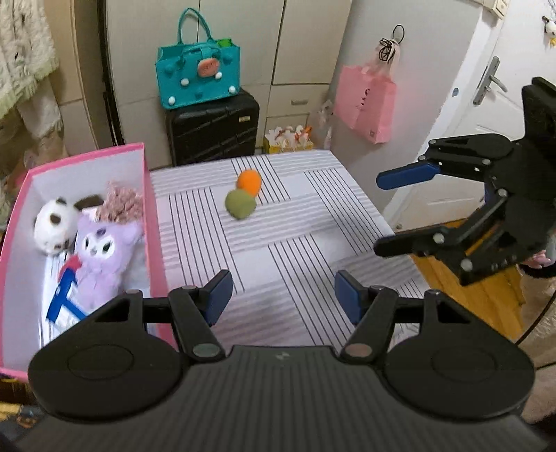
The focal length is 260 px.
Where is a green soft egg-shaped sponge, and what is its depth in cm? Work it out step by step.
Location: (240, 203)
Endpoints: (228, 193), (250, 213)
Apparent span = √((250 - 228)² + (213 - 193)²) = 30 px
Physical span ≈ 4.4 cm
Depth = focal length · physical span / apparent span = 260 · 4.4 / 30 = 38.1 cm
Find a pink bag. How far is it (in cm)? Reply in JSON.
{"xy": [365, 93], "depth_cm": 91.8}
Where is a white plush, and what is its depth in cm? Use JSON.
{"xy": [56, 218], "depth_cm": 24.1}
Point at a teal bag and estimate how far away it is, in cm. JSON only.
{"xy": [197, 72], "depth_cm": 73.2}
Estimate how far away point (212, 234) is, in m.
0.360
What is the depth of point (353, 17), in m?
0.914
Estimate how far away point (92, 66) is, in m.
0.762
